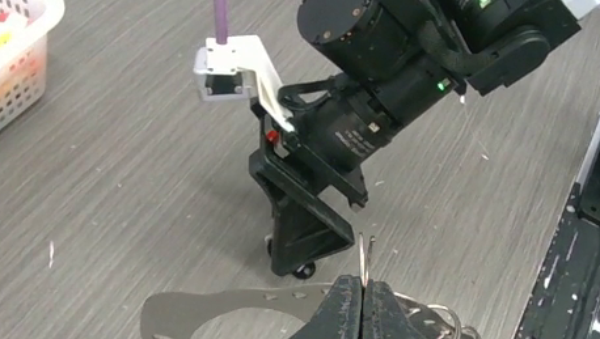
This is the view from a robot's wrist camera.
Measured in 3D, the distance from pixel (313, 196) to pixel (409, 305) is 15 centimetres.
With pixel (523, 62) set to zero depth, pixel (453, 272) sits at 15 centimetres.
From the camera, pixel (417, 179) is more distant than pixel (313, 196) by 16 centimetres.
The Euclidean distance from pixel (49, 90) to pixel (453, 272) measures 43 centimetres.
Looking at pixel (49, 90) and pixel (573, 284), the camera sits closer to pixel (573, 284).
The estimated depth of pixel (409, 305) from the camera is 48 centimetres.
